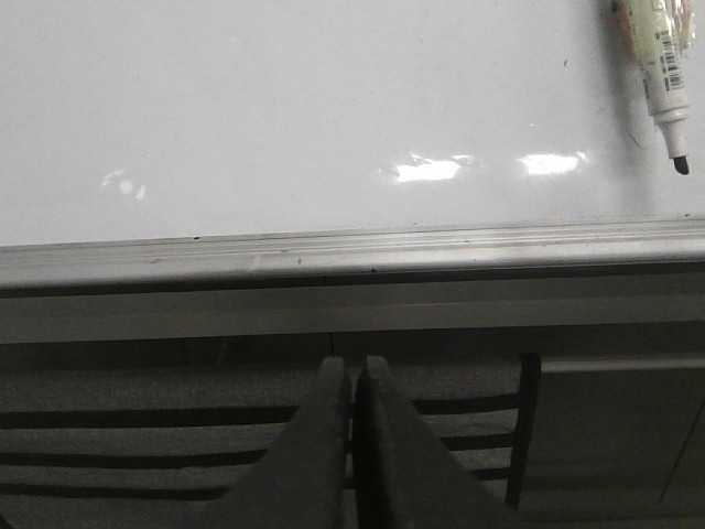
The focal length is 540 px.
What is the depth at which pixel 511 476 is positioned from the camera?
396 millimetres

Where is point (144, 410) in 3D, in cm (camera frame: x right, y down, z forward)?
(-13.6, 11.0, 35.8)

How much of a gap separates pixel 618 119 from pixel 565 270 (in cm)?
7.1

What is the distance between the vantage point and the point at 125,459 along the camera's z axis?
38.3cm

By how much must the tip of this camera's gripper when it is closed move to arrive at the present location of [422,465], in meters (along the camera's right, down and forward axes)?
(0.010, -0.002, -0.041)

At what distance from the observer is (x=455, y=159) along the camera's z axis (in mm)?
248

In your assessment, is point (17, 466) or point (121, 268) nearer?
point (121, 268)

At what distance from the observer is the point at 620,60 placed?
242 mm

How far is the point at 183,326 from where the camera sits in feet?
0.912

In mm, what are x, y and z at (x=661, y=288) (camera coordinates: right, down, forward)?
(143, 21, 255)

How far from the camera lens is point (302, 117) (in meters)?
0.250

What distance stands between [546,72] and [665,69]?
46mm

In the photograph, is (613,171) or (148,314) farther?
(148,314)

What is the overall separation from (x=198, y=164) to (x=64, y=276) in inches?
3.18

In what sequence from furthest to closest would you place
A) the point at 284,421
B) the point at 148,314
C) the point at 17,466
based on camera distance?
1. the point at 17,466
2. the point at 284,421
3. the point at 148,314

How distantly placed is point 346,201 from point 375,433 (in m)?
0.174

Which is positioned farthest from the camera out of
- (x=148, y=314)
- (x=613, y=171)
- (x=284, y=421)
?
(x=284, y=421)

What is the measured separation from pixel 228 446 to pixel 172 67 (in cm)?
25.4

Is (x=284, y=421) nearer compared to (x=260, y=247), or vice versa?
(x=260, y=247)

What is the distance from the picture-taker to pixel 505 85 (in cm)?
24.4

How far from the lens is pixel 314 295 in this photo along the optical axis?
0.261 meters

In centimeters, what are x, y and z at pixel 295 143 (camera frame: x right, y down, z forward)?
(-2.6, -4.6, 25.1)

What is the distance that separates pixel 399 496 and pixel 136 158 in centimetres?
22.8

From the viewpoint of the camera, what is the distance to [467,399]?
349mm

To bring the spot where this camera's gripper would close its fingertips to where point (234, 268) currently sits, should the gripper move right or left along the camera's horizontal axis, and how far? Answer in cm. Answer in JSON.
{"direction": "left", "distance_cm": 5.5}

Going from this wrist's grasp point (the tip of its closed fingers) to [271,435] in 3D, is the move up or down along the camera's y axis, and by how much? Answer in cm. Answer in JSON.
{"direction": "down", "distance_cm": 9.8}

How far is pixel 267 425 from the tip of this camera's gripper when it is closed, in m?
0.271
